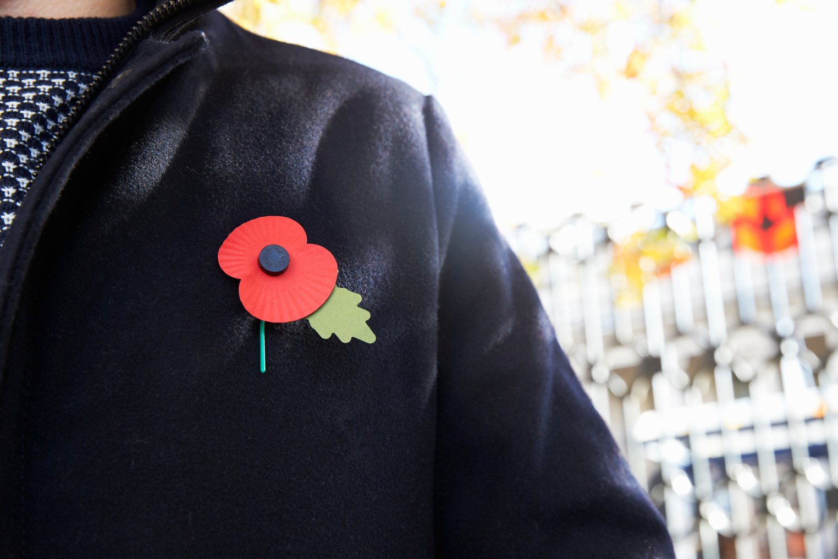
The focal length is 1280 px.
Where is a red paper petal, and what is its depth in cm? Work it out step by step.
Location: (291, 286)
Endpoints: (246, 309), (336, 262)
Size in pixels = √((336 - 246)² + (309 - 262)²) = 102 px
Physical size ≈ 5.3 cm
Depth = focal length · physical size / size in pixels = 1280 · 5.3 / 102 = 66.5 cm
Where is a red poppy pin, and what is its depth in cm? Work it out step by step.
Location: (290, 281)
Endpoints: (230, 234), (370, 343)
Size in pixels = √((370 - 230)² + (343 - 234)²) = 177 px
Physical size ≈ 9.3 cm
Depth = focal length · physical size / size in pixels = 1280 · 9.3 / 177 = 67.3 cm
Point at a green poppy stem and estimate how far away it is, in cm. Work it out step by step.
Location: (262, 345)
Endpoints: (262, 320), (262, 371)
Size in pixels = 371 - 320 = 51 px
Physical size ≈ 2.6 cm
Depth = focal length · physical size / size in pixels = 1280 · 2.6 / 51 = 65.3 cm
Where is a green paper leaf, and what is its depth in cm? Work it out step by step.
Location: (342, 318)
Endpoints: (318, 308), (374, 334)
Size in pixels = √((374 - 318)² + (334 - 308)²) = 62 px
Physical size ≈ 3.3 cm
Depth = focal length · physical size / size in pixels = 1280 · 3.3 / 62 = 68.1 cm
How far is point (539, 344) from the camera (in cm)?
74.7
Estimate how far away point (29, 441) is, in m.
0.611
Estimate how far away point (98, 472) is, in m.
0.611
